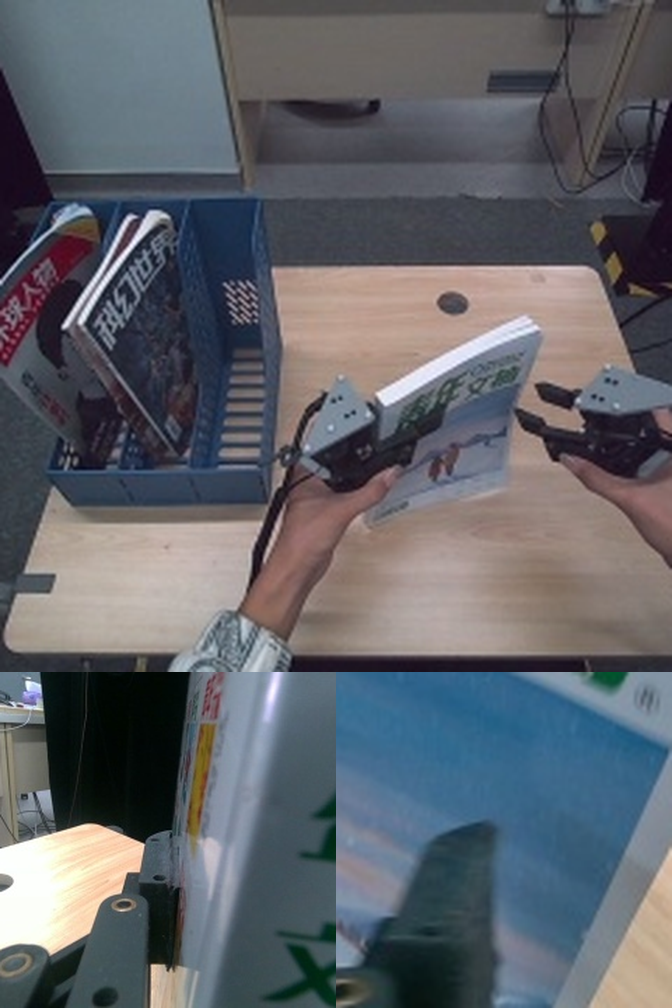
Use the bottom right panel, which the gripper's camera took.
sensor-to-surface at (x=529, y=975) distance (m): 0.150
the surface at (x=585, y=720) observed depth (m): 0.108
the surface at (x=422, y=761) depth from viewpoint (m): 0.127
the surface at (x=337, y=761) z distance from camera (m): 0.136
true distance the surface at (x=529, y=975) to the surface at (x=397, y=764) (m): 0.054
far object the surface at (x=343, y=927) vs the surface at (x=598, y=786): surface at (x=343, y=927)
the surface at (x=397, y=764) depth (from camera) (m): 0.130
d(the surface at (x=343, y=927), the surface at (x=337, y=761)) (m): 0.051
